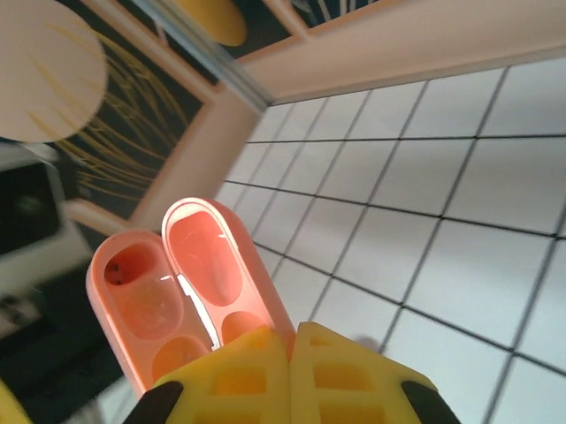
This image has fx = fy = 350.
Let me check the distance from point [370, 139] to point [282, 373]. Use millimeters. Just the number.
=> 473
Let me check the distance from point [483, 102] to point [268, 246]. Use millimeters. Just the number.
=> 339
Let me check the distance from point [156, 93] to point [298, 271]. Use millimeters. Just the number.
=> 502
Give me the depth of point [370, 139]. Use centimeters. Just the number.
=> 50.0
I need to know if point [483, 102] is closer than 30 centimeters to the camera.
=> No
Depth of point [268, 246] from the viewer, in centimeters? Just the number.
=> 54.0
